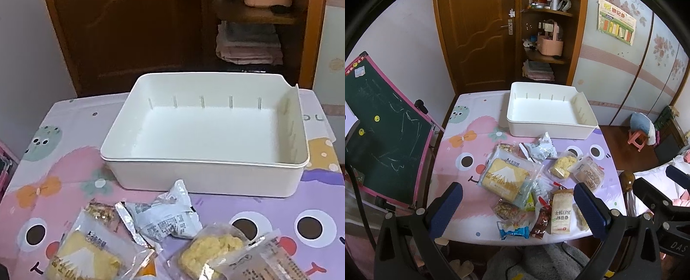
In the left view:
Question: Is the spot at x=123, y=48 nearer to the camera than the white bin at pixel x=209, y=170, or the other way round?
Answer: The white bin at pixel x=209, y=170

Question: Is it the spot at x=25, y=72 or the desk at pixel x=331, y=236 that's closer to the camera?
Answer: The desk at pixel x=331, y=236

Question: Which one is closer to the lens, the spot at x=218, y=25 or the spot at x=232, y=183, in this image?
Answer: The spot at x=232, y=183

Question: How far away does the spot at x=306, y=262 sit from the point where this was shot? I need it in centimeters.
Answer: ~36.2cm

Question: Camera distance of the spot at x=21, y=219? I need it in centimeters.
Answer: ~50.9cm

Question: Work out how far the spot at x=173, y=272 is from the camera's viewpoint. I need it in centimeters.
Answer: ~38.8cm

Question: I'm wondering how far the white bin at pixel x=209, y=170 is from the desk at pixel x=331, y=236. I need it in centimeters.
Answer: ~21.1cm

